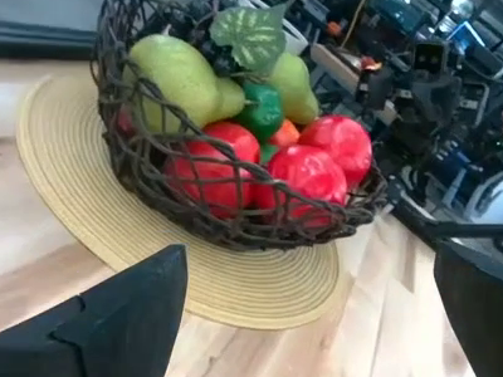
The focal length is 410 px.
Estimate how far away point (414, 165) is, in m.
0.727
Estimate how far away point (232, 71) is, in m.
0.313
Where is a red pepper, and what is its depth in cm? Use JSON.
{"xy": [302, 166], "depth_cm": 33.8}
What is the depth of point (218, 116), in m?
0.318
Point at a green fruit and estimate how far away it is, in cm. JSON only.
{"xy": [233, 94], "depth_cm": 32.4}
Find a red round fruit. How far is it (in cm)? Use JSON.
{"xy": [336, 132], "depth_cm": 41.5}
